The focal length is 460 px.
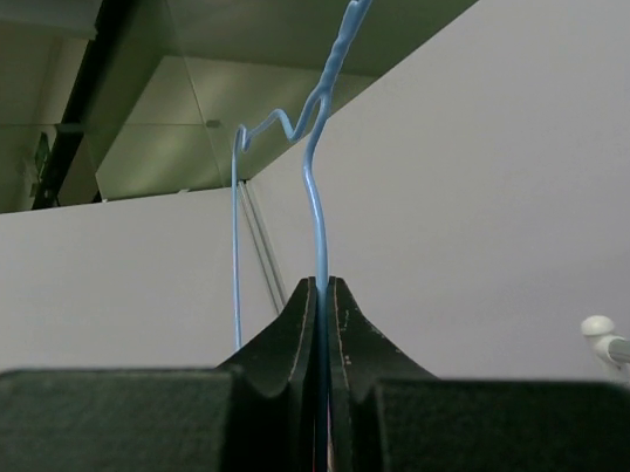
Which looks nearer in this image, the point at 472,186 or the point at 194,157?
the point at 472,186

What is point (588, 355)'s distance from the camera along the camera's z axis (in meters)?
0.572

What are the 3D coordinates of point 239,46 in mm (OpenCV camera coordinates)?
(-258, -650, 1568)

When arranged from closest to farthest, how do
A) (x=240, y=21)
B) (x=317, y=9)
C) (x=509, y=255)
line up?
(x=509, y=255) < (x=317, y=9) < (x=240, y=21)

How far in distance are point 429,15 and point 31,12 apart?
190.2 centimetres

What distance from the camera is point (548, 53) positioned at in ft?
1.864

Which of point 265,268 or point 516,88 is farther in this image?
point 265,268

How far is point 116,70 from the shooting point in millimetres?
2317

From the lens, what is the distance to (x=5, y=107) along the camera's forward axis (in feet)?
8.318

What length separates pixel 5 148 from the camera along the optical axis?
275.8cm

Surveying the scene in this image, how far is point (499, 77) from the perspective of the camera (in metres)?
0.620

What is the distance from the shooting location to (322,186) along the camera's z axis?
92.6cm

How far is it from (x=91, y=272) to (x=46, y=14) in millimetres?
1773

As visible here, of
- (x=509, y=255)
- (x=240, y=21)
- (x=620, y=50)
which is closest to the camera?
(x=620, y=50)

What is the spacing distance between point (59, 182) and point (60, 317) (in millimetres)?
2427

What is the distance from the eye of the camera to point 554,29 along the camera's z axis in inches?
22.07

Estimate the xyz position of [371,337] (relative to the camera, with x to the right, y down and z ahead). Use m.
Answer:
(0.012, 0.022, 0.096)

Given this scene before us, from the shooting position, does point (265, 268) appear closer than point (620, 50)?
No

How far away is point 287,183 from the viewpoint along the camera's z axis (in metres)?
1.020

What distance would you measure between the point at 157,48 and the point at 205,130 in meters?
0.537

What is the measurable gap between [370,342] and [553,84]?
59.6cm

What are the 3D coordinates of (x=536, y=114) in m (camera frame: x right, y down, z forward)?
(0.290, -0.159, 0.587)

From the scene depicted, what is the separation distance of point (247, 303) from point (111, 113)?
1863mm
